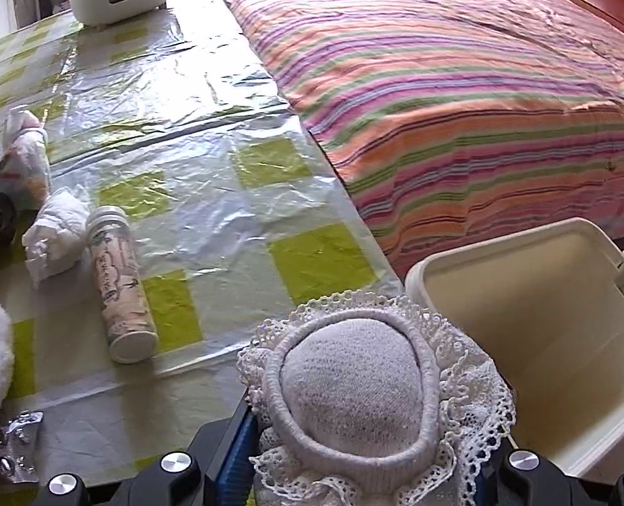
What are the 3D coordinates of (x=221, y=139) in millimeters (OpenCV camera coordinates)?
(-80, -100, 335)

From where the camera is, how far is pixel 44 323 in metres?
0.21

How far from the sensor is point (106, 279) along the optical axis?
0.20m

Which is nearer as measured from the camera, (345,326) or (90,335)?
(345,326)

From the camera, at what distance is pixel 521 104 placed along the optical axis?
42.7 cm

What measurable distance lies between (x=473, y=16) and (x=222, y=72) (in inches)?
24.24

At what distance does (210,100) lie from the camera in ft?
1.25

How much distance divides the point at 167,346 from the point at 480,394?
171 millimetres

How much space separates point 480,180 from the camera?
441 mm

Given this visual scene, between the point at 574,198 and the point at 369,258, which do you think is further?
the point at 574,198

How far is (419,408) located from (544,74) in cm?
65.6

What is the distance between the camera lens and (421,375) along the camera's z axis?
0.300ft

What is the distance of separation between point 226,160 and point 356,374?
0.850 feet

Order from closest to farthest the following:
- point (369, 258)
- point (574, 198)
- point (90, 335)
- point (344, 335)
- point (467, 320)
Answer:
point (344, 335) → point (90, 335) → point (369, 258) → point (467, 320) → point (574, 198)

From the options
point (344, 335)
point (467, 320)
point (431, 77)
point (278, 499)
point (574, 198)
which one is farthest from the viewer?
point (574, 198)

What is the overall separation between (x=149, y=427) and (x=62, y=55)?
2.028 ft

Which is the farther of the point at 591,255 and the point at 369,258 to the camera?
the point at 591,255

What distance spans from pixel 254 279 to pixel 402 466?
0.570ft

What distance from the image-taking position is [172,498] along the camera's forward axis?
62mm

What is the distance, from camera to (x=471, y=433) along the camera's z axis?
82 millimetres

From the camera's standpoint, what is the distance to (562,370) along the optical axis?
33.3 centimetres

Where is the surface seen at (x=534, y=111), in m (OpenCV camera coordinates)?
(0.278, -0.187, 0.429)

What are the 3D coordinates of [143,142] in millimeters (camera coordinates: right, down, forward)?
(-154, -102, 331)
